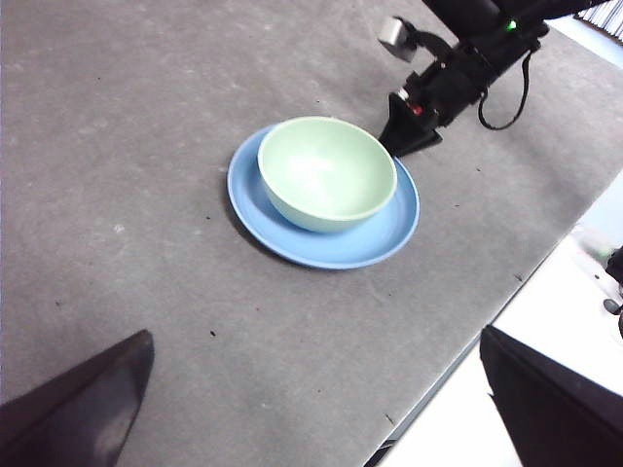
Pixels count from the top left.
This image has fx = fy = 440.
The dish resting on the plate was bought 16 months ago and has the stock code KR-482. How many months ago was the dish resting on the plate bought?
16 months ago

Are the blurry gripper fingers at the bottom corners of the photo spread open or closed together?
Spread open

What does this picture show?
A pale green bowl sits on a blue plate on a grey surface, with a black mechanical hand-like device reaching in from the upper right.

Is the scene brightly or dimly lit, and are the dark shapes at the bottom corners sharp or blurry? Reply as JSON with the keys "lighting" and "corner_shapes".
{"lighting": "bright", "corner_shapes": "blurry"}

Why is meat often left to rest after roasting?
Resting helps the meat keep its juices when it is cut.

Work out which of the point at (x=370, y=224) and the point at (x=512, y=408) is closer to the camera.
The point at (x=512, y=408).

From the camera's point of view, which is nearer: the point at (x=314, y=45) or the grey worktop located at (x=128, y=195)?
The grey worktop located at (x=128, y=195).

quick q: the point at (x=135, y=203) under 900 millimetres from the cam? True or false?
True.

